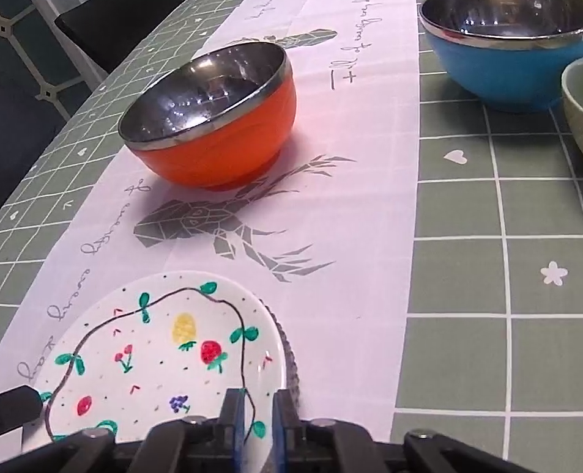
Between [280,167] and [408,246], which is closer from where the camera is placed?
[408,246]

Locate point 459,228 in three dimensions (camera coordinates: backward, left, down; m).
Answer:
(-0.238, -0.091, -0.006)

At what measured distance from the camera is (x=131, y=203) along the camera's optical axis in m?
0.369

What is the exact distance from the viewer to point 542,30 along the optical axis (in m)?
0.281

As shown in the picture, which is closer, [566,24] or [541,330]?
[541,330]

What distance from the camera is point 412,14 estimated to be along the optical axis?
18.39 inches

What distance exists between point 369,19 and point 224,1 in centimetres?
39.9

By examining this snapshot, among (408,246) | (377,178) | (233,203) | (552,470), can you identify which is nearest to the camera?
(552,470)

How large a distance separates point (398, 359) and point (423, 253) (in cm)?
6.3

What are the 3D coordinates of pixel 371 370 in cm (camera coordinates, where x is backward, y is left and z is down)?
(-19.8, -3.7, 5.9)

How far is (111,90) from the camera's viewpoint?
623 mm

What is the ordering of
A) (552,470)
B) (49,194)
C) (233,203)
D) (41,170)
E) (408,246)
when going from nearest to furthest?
(552,470) < (408,246) < (233,203) < (49,194) < (41,170)

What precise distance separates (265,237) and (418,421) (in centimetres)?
14.9

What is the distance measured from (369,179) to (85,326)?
191 mm

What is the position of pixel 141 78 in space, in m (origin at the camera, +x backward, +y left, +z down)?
(-0.602, 0.207, -0.230)

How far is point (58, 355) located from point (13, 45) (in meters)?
1.851

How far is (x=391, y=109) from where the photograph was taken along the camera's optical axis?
0.339 meters

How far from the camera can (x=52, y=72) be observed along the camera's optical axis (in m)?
1.595

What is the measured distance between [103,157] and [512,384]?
0.438 metres

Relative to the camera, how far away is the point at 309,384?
0.203m

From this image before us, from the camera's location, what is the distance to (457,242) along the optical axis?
0.232 meters

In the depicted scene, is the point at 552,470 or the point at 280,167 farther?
the point at 280,167

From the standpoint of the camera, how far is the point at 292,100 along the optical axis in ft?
0.988
